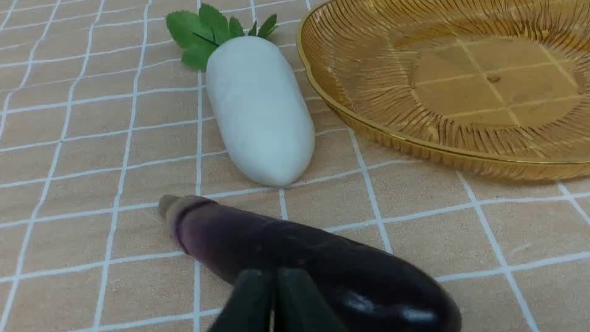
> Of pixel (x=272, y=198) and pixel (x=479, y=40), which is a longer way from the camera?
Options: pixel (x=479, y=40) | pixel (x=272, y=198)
pixel (x=479, y=40)
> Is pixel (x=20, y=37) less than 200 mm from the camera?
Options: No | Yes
No
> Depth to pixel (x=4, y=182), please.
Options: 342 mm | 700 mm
342 mm
